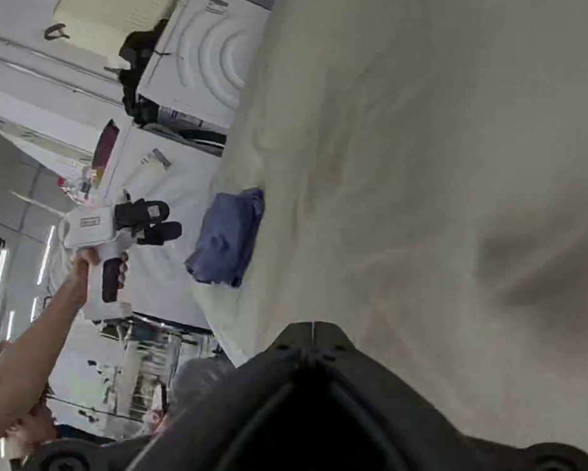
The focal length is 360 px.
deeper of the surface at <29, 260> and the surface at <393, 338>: the surface at <29, 260>
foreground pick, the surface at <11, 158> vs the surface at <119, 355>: the surface at <119, 355>
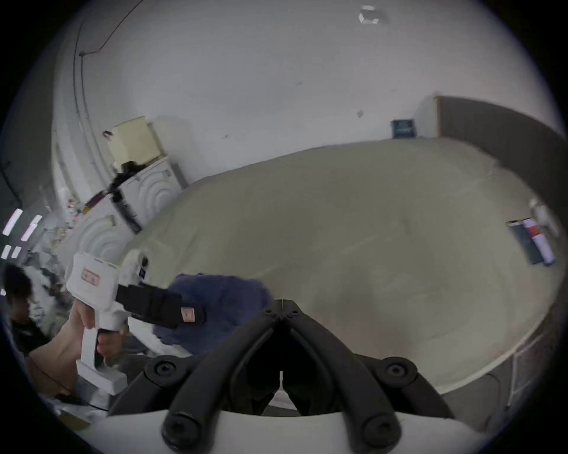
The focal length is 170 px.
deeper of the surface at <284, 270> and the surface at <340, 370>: the surface at <284, 270>
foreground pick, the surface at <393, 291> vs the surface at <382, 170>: the surface at <393, 291>
